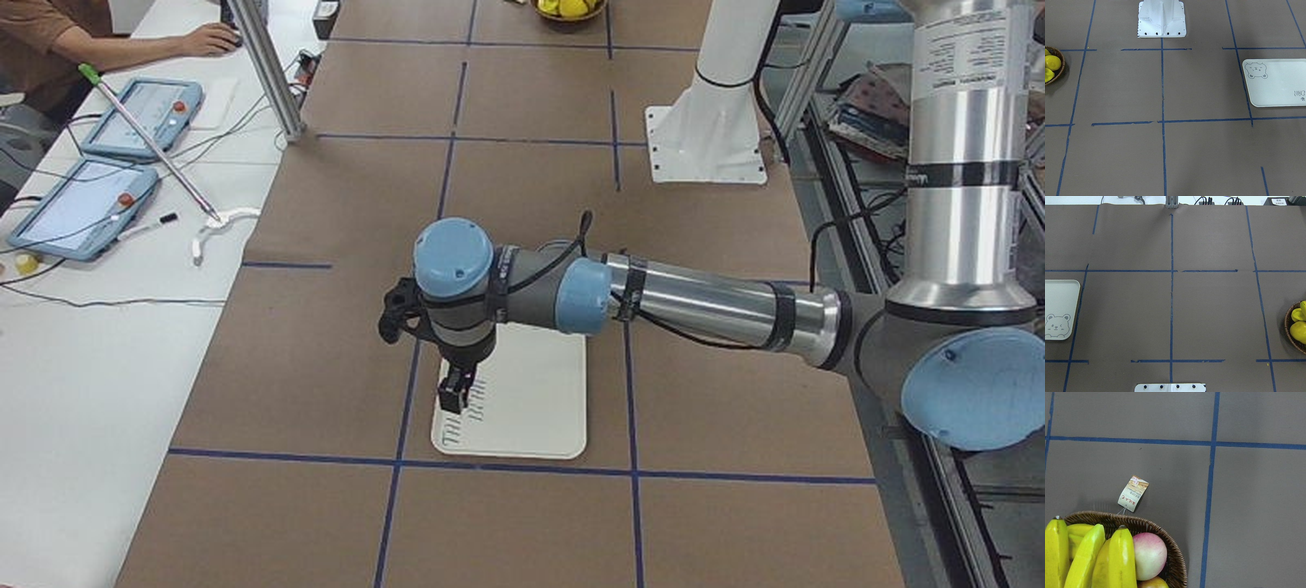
**camera to the pink peach near (1149, 552) distance pls**
32.4 cm.

**What distance separates the point at (1283, 567) from the pink peach near (1149, 552)?**
26.1 cm.

**the depth at the point at (1284, 516)?**
36.7 cm.

**How far is the point at (1236, 505) from me, looking through this camera?**
38.3 cm.

